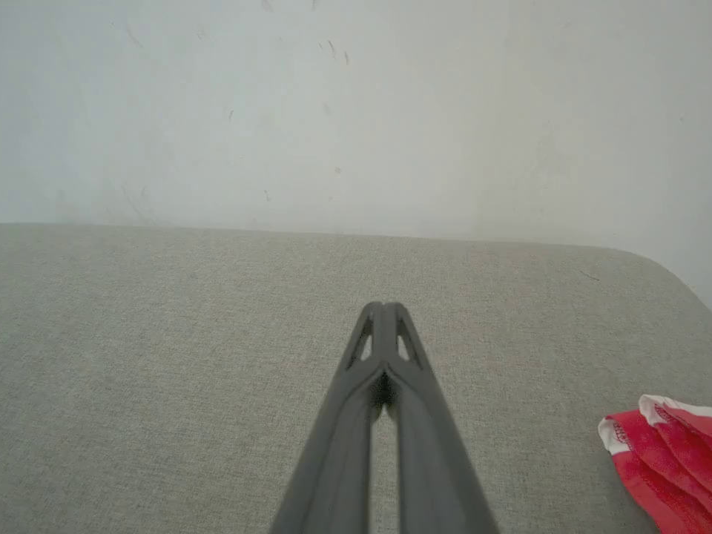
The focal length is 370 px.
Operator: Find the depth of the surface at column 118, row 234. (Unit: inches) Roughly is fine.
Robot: That's 20 in.
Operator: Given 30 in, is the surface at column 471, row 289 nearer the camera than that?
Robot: yes
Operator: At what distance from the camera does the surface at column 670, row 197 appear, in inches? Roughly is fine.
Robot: Around 20 in.
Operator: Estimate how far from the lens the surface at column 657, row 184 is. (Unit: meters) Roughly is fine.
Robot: The surface at column 657, row 184 sits about 0.50 m away.
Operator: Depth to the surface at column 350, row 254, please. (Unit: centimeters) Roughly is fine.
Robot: It's 43 cm away.
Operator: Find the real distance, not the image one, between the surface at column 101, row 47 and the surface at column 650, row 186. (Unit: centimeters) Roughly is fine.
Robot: Roughly 82 cm in a straight line.
